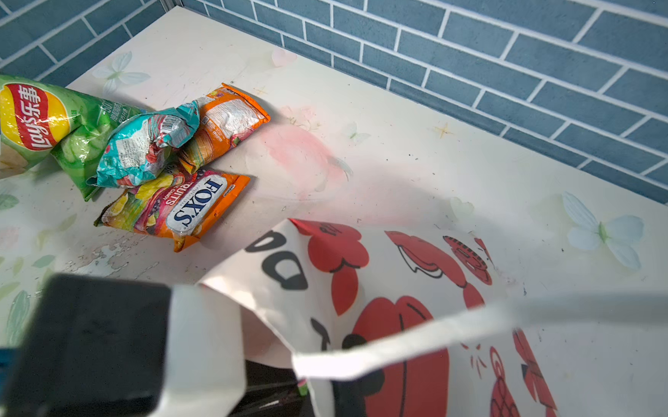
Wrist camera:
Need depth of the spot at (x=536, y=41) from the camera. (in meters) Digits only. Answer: 0.339
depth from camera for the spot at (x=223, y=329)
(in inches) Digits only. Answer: 2.7
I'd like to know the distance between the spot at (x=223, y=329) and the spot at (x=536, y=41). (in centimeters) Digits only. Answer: 45.6
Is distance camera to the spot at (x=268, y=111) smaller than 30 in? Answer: yes
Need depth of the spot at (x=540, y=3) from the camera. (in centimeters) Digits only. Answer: 31.2
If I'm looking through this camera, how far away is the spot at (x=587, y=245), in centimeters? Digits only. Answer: 34.9
